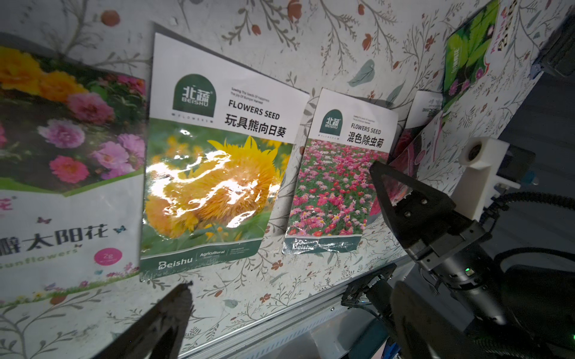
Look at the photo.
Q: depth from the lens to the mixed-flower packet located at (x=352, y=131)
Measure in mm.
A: 222
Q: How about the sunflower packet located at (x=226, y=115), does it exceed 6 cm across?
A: Yes.
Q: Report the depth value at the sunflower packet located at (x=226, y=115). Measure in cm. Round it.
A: 15
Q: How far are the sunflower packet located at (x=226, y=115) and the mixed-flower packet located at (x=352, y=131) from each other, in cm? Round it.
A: 14
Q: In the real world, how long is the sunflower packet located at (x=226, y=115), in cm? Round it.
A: 18
